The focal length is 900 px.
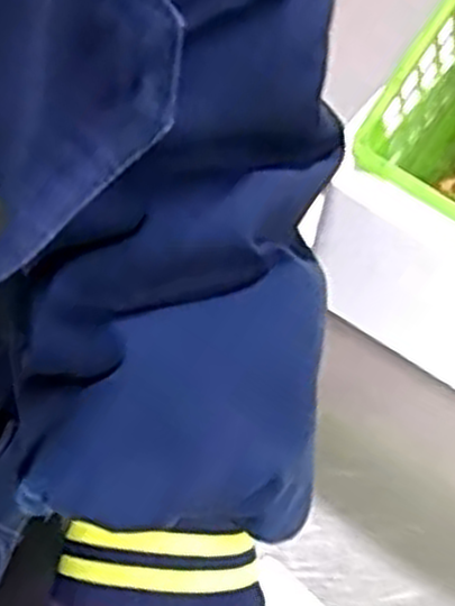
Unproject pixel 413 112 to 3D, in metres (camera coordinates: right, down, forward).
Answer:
(0.102, -0.102, 0.508)

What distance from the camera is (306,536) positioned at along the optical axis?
1.616ft

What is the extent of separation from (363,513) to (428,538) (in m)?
0.04

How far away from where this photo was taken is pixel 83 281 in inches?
11.67

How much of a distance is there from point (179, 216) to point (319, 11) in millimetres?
85

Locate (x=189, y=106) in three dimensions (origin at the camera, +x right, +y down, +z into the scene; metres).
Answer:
(-0.012, -0.063, 0.304)

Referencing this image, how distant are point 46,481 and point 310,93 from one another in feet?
0.52

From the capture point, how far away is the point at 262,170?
308mm

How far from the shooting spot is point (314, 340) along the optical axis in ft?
0.99

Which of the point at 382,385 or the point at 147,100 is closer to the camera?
the point at 147,100

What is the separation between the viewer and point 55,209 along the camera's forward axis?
0.597 ft

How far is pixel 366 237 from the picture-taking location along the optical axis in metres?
0.49

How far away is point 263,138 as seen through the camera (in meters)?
0.32

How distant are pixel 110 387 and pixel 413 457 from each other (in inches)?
11.53

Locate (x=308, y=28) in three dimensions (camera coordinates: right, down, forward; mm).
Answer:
(27, -89, 312)

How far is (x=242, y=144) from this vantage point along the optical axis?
31.0cm

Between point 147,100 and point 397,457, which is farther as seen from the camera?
point 397,457

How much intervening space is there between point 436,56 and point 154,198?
0.830ft

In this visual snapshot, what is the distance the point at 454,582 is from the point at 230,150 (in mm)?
305

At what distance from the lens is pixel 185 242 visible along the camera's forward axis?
0.951 ft
